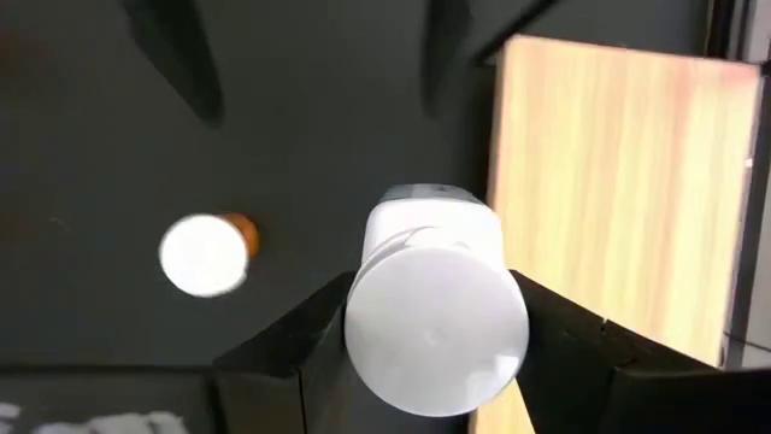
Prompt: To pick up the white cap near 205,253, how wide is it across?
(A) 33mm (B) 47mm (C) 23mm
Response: B

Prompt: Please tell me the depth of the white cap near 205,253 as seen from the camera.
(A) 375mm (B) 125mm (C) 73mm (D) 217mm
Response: D

